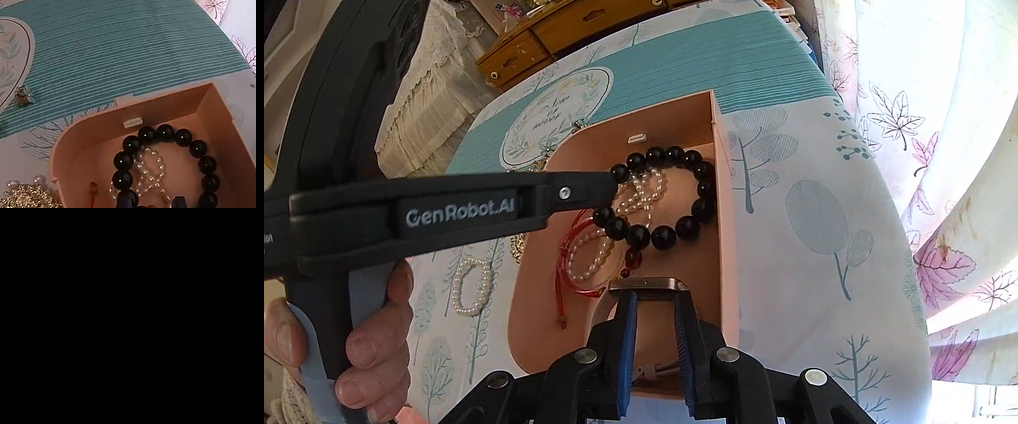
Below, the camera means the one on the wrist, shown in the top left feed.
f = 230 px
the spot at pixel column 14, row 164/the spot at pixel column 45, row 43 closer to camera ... The spot at pixel column 14, row 164
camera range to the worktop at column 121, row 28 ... 27.2 cm
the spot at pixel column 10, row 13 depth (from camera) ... 29.6 cm
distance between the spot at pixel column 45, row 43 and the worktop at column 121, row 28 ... 9.1 cm
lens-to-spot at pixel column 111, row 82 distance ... 22.7 cm
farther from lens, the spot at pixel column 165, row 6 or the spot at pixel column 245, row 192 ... The spot at pixel column 165, row 6
